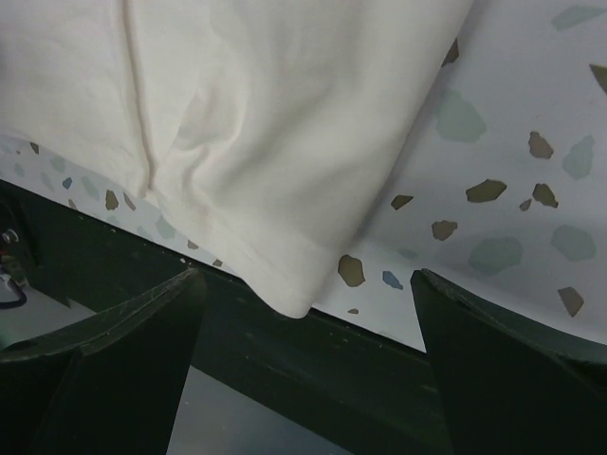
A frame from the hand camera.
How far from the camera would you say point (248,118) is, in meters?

The camera is 0.17 m from point (248,118).

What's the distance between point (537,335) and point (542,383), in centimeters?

Approximately 2 cm.

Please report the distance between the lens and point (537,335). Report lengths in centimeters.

8 cm, roughly.

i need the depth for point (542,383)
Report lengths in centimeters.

It's about 7 cm away.

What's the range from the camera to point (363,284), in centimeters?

Close to 19 cm.

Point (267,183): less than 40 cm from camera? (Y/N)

Y.

